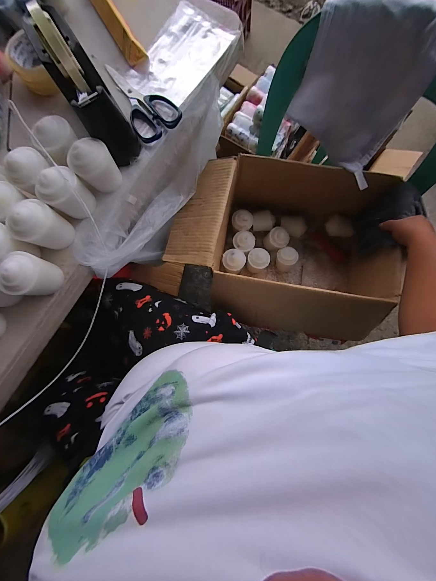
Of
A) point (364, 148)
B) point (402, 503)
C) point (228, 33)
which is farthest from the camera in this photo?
point (364, 148)

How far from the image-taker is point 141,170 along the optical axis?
0.391 metres

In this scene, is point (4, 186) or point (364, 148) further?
point (364, 148)

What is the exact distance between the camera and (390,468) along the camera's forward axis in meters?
0.127

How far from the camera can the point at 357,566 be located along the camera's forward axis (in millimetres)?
112

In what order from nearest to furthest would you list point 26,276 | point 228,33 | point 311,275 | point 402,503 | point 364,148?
point 402,503
point 26,276
point 228,33
point 364,148
point 311,275

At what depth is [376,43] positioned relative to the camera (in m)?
0.384

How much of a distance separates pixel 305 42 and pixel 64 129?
1.373 ft

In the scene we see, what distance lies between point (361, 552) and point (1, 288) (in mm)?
427

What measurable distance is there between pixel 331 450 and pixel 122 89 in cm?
56.2

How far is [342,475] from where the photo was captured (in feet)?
0.440

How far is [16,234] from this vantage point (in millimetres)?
323

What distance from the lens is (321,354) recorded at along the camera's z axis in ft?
0.726

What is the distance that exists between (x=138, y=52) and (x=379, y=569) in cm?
63.8

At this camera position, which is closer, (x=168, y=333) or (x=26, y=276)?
(x=26, y=276)

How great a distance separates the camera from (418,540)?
0.108m

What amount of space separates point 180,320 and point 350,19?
579mm

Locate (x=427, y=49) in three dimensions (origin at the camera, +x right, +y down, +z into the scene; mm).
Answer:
(333, -382, 359)

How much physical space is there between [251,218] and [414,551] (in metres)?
0.607

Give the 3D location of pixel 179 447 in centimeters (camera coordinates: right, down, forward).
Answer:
(-3.0, 12.6, 19.4)

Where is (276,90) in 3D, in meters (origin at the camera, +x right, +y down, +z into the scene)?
(0.117, -0.394, 0.457)

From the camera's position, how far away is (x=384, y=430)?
5.53 inches
